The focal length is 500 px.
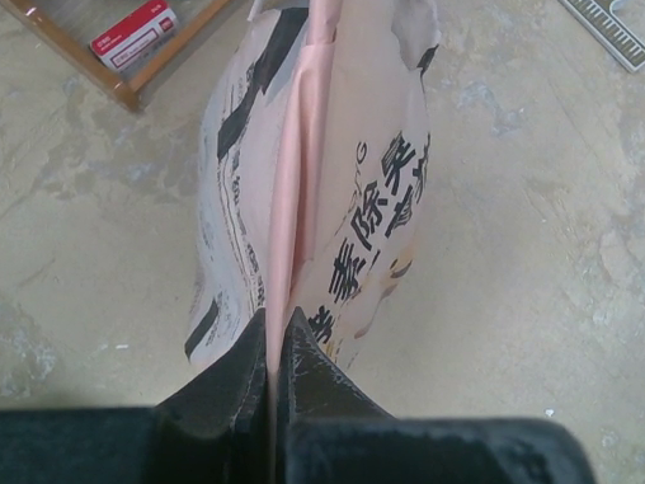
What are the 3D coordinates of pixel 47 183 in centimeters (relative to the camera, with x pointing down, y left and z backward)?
(-4.8, 22.4, -39.2)

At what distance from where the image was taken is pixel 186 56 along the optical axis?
0.417m

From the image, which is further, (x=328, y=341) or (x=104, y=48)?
(x=104, y=48)

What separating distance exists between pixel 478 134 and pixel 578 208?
0.326ft

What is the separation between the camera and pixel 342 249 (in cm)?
16.5

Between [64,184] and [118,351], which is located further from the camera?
[64,184]

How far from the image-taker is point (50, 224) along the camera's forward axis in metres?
0.385

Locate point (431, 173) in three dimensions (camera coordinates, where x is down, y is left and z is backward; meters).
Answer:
(-0.056, -0.088, -0.402)

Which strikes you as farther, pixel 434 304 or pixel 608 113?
pixel 608 113

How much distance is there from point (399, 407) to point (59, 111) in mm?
364

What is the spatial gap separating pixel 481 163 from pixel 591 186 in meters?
0.090

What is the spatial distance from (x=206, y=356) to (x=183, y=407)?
17.2 centimetres

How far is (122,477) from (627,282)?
1.429 feet

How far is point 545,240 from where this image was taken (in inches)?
15.46

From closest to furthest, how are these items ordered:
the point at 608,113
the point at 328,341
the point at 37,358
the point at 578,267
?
the point at 328,341, the point at 37,358, the point at 578,267, the point at 608,113

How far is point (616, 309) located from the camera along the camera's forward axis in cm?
38.3

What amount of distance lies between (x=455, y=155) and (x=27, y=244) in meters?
0.351

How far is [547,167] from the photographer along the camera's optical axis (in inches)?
15.95

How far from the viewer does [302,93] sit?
0.384 ft

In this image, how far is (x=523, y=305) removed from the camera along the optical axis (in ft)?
1.253

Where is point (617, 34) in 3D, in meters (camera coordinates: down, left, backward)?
(-0.177, -0.253, -0.424)

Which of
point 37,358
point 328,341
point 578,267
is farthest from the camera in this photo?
point 578,267

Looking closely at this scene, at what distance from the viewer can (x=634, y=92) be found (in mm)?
421
